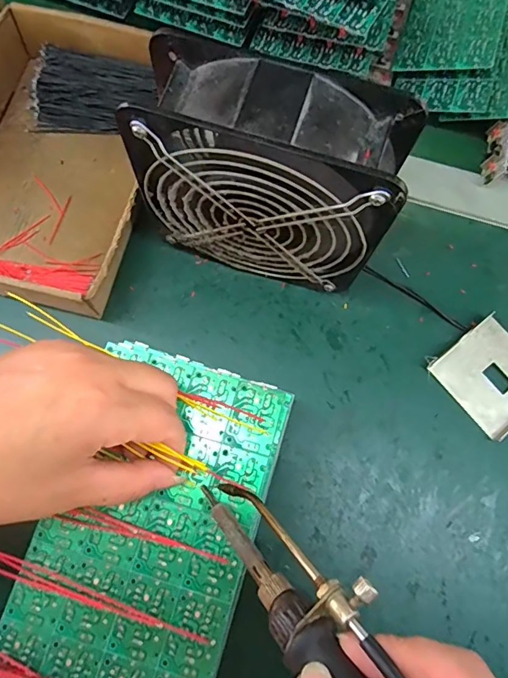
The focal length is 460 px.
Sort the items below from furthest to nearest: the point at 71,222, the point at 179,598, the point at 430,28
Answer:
the point at 430,28, the point at 71,222, the point at 179,598

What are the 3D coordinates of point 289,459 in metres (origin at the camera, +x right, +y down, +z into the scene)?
(0.025, 0.084, 0.331)

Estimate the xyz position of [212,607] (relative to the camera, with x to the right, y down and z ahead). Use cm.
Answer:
(-2.1, 12.9, 22.8)

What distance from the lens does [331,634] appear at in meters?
0.169

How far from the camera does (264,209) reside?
10.45 inches

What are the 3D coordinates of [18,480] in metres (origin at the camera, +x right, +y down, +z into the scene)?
(-0.090, 0.053, 0.175)

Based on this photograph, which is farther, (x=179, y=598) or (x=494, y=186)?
(x=494, y=186)

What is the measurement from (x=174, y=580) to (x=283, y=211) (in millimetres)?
200

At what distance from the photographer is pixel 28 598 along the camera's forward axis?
0.741ft

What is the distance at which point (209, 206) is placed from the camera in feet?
0.917

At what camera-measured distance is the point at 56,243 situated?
359mm

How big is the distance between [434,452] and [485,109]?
28.1 cm

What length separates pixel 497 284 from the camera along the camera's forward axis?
1.202 feet

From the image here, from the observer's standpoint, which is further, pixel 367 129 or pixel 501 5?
pixel 501 5

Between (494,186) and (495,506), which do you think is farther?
(494,186)

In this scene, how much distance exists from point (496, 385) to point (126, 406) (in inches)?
10.84

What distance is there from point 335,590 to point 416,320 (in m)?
0.231

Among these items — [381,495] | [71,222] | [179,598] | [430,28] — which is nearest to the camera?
[179,598]

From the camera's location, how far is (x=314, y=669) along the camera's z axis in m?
0.159

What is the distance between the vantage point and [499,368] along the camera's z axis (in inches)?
13.68

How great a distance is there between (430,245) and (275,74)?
0.204 meters

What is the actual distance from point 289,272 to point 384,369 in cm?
10.1

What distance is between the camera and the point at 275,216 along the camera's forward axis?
0.267m
